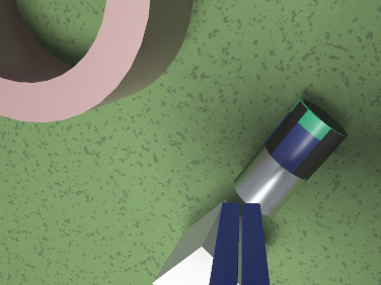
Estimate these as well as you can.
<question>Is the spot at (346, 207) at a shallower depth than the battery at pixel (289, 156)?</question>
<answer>no</answer>
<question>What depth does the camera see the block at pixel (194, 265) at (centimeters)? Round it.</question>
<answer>roughly 16 cm</answer>
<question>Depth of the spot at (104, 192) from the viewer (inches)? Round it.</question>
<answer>roughly 9 in</answer>
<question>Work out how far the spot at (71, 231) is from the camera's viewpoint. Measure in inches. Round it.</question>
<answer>roughly 9 in</answer>
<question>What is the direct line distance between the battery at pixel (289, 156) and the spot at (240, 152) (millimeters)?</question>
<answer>roughly 37 mm</answer>
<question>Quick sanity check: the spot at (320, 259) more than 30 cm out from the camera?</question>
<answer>no</answer>
